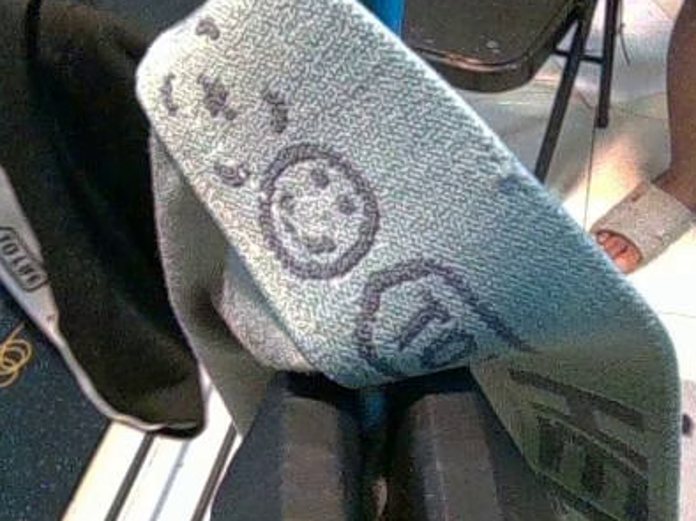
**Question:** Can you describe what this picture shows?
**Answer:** A pale knitted fabric item with a dark smiley face and lettering is held up by dark gripper fingers, with a black item to the left, a folding chair behind and part of a person's sandalled foot on the right.

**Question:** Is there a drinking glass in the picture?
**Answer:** No, there is no drinking glass in view.

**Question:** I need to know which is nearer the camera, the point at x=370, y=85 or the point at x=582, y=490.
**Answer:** the point at x=370, y=85

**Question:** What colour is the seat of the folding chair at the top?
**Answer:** Dark brown or black

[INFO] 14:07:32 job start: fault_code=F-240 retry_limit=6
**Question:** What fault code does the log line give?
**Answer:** F-240

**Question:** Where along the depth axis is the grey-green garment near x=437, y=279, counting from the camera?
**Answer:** 68 mm

